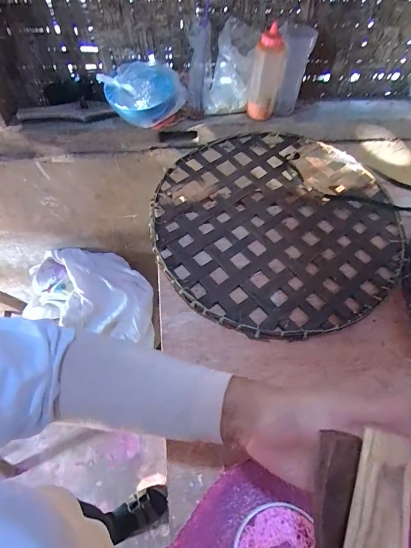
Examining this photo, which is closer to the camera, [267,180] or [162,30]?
[267,180]

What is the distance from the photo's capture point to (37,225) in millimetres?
1046

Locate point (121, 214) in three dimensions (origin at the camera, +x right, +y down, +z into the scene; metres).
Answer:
(-0.258, -0.181, 1.037)

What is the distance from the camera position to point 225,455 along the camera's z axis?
368mm

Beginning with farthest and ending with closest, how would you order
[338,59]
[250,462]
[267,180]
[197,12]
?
[338,59] > [197,12] > [267,180] > [250,462]

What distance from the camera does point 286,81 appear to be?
2.536ft

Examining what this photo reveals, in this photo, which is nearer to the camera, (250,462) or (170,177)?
(250,462)

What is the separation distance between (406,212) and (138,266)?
88.3cm

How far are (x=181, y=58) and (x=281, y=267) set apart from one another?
626 mm

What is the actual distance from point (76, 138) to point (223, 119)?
360 millimetres

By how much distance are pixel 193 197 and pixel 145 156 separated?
381mm

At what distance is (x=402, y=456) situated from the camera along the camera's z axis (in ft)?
0.578

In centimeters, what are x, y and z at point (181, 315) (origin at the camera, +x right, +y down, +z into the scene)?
(-3.2, 5.5, 44.7)

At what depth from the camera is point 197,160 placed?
594mm

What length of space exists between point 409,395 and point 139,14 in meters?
0.863

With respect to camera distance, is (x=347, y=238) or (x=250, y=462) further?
(x=347, y=238)

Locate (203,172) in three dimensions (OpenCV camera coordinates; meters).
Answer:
(-0.003, -0.174, 0.583)

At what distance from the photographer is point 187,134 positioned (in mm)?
848

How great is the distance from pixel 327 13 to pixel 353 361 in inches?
29.50

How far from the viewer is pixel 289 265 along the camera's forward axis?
1.605 ft

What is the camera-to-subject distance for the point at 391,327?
1.444 ft

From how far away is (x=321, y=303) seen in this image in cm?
45.7

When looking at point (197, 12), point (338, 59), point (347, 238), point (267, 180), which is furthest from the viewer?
point (338, 59)
